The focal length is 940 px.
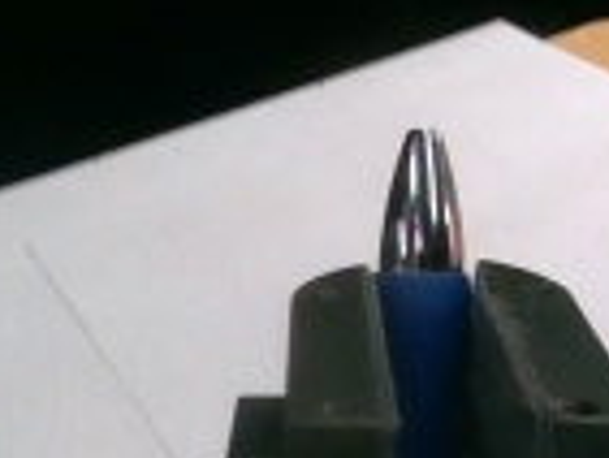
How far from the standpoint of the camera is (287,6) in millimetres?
915

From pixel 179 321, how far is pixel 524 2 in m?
0.939

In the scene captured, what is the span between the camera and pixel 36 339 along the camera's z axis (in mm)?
340

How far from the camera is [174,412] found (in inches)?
12.02

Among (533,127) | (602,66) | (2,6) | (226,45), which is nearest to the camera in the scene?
(533,127)

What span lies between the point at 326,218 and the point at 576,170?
112mm

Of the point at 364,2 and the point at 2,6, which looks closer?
the point at 2,6

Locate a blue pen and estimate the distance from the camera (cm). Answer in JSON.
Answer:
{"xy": [425, 403], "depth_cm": 9.5}

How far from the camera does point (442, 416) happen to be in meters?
0.095

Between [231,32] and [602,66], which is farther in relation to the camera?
[231,32]

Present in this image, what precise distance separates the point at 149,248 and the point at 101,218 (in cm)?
3.3

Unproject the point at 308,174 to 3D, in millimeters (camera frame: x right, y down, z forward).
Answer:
(2, -23, 418)

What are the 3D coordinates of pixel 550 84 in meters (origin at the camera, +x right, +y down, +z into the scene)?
(0.124, -0.072, 0.473)

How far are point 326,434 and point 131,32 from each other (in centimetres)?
76.4

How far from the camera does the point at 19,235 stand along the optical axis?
39.6 centimetres

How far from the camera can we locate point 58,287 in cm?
36.5

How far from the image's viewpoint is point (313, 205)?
0.399 m

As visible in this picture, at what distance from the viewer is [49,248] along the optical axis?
0.387 meters
